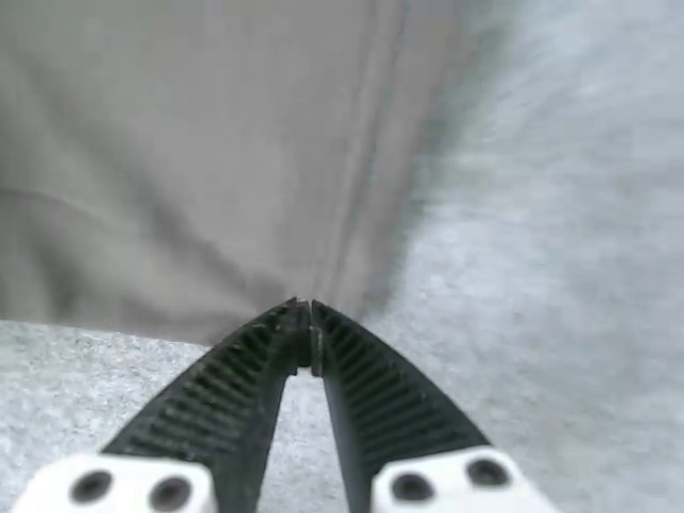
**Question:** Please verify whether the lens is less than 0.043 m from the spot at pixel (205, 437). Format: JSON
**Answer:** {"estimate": false}

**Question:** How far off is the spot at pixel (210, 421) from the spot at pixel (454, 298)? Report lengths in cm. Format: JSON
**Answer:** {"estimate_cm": 10.7}

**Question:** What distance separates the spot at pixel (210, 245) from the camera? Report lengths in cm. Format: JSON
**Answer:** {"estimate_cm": 16.7}

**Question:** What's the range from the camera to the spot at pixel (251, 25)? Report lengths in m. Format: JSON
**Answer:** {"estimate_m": 0.133}

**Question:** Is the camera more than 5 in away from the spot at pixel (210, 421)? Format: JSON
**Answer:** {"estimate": false}

